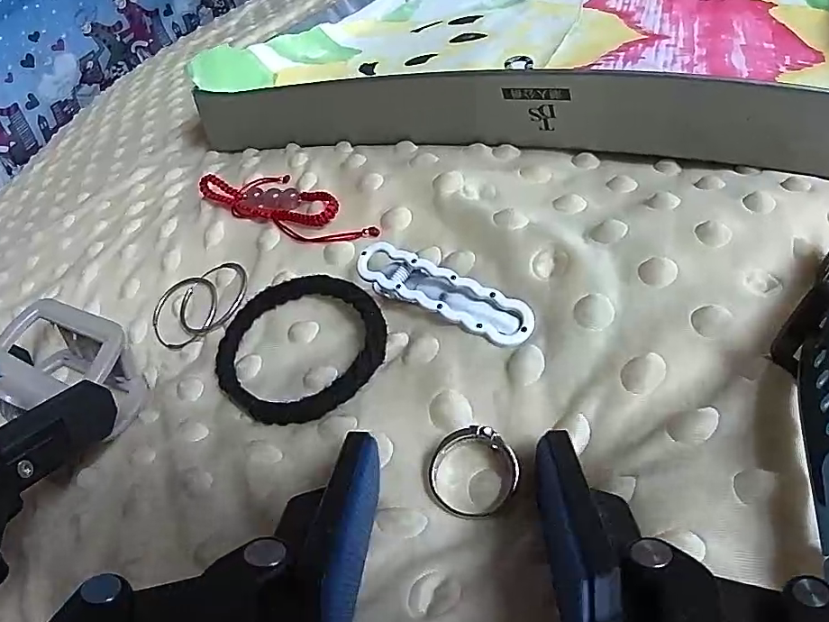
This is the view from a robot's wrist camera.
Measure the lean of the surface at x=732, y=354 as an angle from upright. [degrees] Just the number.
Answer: 90
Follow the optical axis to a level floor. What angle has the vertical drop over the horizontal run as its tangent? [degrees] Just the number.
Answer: 43
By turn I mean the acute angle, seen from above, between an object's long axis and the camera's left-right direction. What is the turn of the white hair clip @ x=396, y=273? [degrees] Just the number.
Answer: 42
